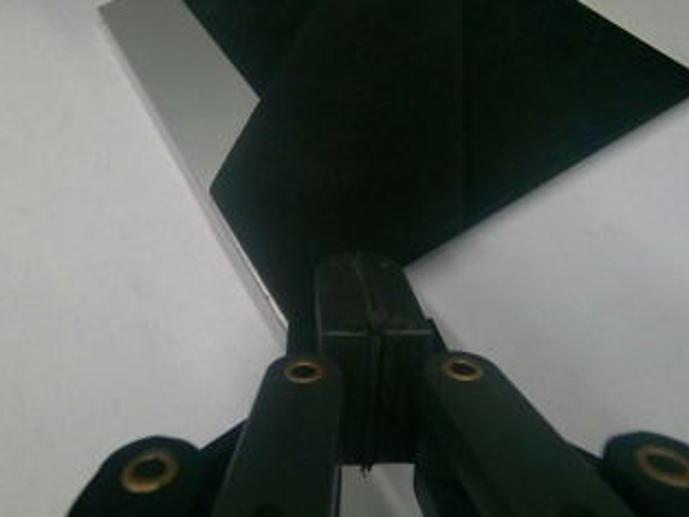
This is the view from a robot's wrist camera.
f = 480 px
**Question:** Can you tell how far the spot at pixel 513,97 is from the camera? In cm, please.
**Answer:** 14.4

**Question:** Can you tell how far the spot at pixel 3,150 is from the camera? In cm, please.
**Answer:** 15.2

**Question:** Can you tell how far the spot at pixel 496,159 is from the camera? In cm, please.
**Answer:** 13.4

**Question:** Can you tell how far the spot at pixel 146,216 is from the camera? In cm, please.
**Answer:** 13.4

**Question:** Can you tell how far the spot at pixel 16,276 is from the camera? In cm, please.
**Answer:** 12.7

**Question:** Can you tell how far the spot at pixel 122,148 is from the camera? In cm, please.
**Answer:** 14.8

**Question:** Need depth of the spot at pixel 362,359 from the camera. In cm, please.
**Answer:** 7.5

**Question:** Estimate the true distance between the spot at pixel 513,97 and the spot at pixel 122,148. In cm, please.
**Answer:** 12.1

